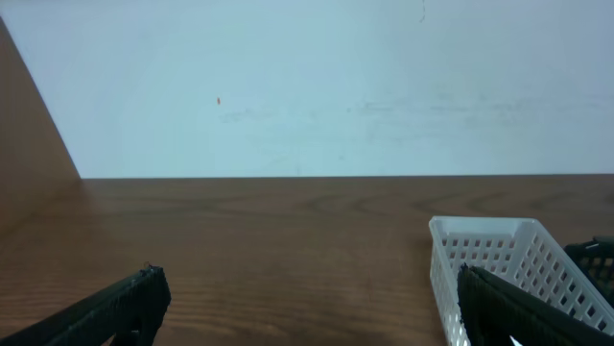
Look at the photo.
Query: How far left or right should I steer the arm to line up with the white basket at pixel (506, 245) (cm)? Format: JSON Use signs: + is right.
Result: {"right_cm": 24.1}
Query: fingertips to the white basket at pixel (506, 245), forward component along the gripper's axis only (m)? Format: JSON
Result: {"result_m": 0.231}
